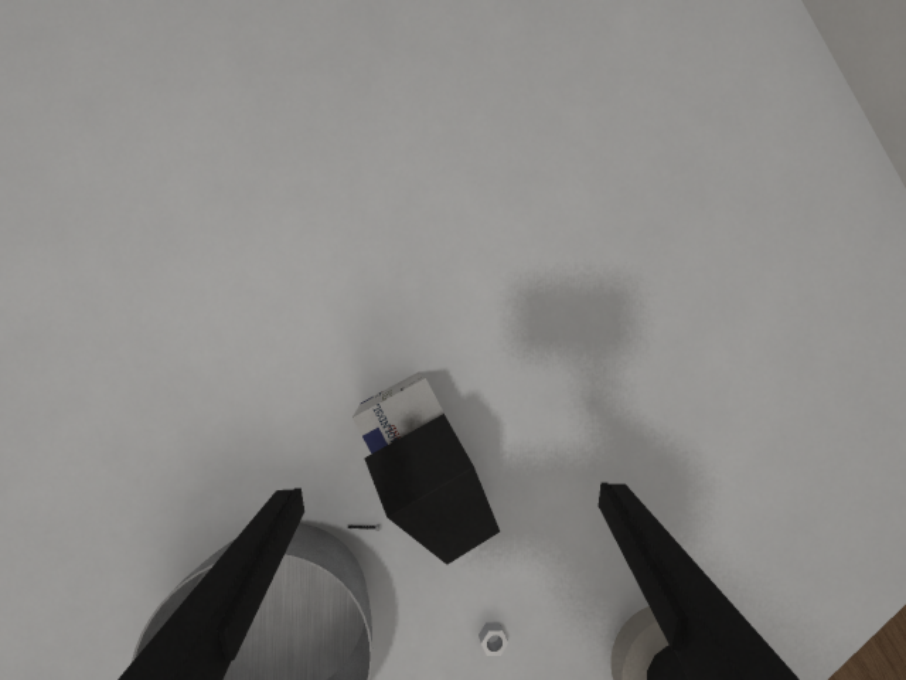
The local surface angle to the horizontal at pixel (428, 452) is 40°.
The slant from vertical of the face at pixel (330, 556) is 5°.
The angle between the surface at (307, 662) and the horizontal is 0°.
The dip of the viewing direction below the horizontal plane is 81°.
